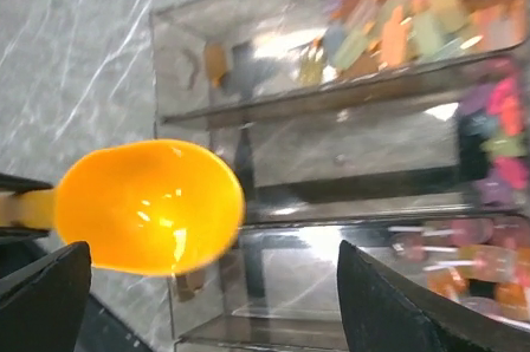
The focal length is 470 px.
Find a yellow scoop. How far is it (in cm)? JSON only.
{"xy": [156, 206], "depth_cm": 24.2}
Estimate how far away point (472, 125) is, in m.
0.28
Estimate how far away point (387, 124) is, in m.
0.31
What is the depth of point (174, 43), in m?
0.37
